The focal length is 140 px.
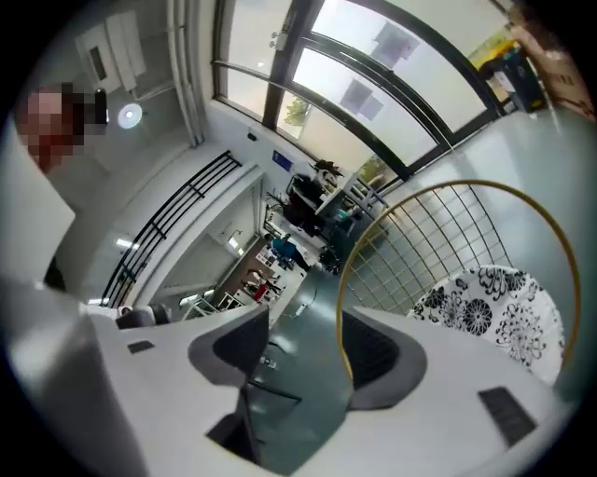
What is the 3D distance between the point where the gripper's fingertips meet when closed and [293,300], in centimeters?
295.6

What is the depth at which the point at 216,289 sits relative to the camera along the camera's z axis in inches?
226.24

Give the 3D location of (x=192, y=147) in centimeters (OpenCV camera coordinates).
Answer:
(-322.0, -264.1, 304.9)

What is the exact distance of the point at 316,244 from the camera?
3820mm

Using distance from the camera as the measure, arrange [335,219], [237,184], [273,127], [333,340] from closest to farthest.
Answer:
1. [333,340]
2. [335,219]
3. [273,127]
4. [237,184]

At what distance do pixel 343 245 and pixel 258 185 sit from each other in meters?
2.970

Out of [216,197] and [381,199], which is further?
[216,197]

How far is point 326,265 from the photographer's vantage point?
90.53 inches

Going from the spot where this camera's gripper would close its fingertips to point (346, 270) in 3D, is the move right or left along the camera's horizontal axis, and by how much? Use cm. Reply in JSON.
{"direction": "right", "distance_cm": 12.3}

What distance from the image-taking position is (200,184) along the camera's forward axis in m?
2.910

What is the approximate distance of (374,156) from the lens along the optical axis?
1888 mm

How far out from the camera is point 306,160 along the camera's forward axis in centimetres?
218.8

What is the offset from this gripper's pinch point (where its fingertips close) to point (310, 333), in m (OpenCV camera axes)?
(0.089, 1.097, 1.390)

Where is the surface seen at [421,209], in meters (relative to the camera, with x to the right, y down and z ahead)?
(1.258, -0.311, 1.232)

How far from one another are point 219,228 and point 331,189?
11.049ft

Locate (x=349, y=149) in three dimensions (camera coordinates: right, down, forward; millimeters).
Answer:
(761, -1471, 2046)

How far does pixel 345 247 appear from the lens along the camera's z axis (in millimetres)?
2254

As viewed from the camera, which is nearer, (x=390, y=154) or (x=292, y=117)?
(x=390, y=154)

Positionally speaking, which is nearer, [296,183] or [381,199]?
[381,199]

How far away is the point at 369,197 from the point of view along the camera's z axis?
1.495m

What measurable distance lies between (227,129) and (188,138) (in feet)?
5.225

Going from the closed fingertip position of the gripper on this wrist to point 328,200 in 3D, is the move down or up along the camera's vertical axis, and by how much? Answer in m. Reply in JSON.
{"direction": "up", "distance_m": 0.499}

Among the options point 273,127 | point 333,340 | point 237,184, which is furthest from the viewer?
point 237,184

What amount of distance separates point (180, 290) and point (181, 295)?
664 mm

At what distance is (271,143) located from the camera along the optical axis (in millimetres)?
2368

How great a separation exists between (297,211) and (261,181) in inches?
71.94

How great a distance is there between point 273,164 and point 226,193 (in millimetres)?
1249
